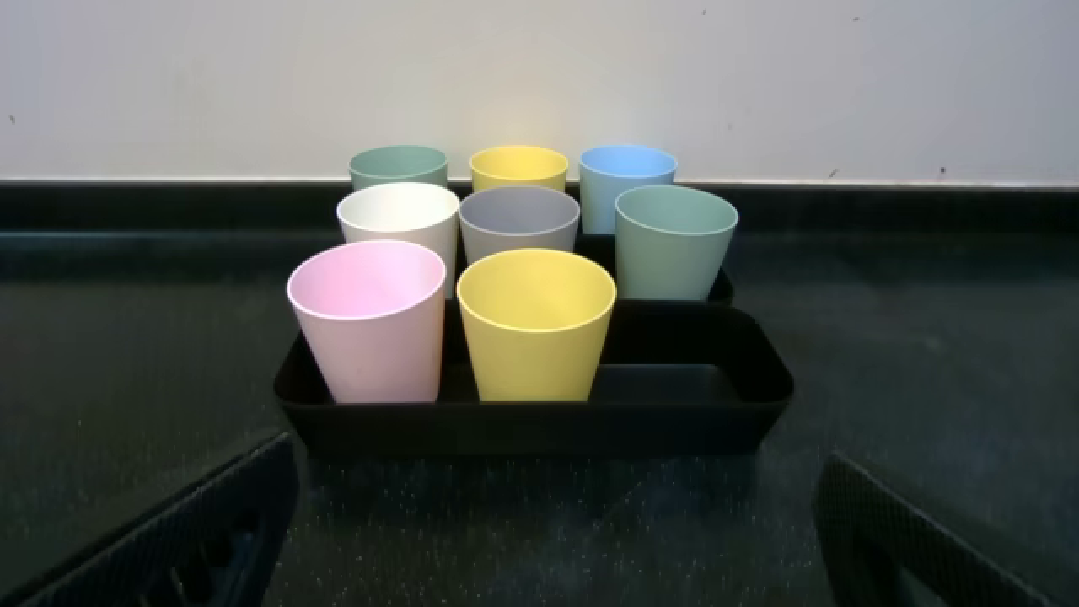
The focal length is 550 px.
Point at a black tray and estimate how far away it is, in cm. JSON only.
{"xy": [695, 385], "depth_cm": 33.7}
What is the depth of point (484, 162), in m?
0.43
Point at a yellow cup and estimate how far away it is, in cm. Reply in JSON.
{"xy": [536, 294], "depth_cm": 29.6}
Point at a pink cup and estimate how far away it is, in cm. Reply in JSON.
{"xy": [365, 287], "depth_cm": 29.1}
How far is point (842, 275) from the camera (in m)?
0.45
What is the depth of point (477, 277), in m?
0.28
